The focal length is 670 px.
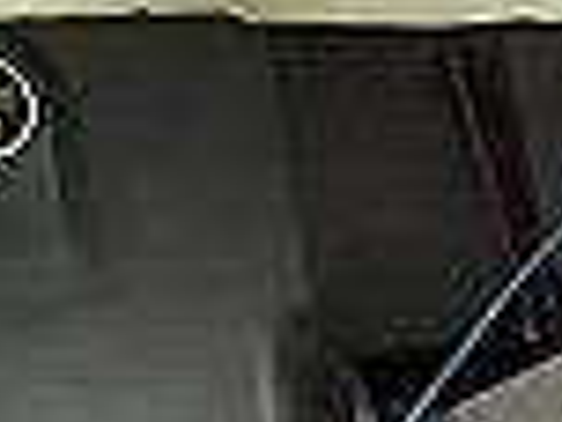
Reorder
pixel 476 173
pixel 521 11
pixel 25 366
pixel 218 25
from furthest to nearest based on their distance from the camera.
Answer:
pixel 521 11 → pixel 476 173 → pixel 218 25 → pixel 25 366

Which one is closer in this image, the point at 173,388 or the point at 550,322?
the point at 173,388

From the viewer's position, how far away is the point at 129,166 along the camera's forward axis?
0.38m

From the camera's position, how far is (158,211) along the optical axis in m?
0.38

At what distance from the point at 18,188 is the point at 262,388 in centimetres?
17.4

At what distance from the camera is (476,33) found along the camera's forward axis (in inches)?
21.00

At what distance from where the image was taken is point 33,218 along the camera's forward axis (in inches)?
13.93

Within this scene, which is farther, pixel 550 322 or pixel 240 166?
pixel 550 322

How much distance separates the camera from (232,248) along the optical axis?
391 mm

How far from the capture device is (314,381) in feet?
1.23

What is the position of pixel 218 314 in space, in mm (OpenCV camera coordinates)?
(-36, 59, 379)

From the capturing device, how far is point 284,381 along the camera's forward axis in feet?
1.24

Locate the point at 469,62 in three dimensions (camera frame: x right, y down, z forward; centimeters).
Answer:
(14.4, -11.3, 53.7)

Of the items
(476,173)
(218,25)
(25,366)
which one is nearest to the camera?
(25,366)

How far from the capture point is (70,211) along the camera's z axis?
0.36 m

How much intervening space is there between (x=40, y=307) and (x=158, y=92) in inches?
5.51

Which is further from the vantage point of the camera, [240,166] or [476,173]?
[476,173]

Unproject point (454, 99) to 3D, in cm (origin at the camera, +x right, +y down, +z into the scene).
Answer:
(13.4, -8.5, 53.8)

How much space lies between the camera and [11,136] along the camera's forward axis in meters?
0.35

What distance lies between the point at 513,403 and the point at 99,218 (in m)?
0.23

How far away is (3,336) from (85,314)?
0.04m

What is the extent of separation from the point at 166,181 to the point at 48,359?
0.12 m

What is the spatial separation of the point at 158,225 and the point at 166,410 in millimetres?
103
